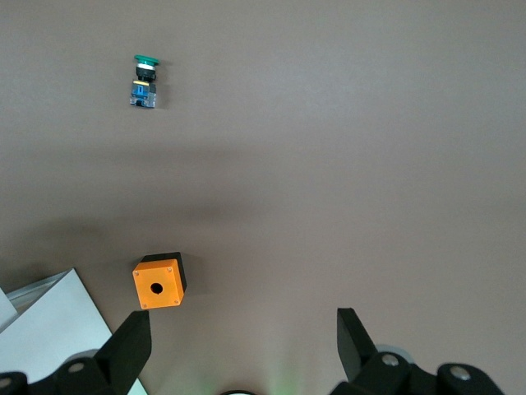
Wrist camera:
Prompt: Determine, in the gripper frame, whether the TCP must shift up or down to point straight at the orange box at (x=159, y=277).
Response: down

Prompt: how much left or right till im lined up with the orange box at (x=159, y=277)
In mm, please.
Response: 172 mm left

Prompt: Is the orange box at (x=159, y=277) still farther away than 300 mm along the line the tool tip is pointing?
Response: yes

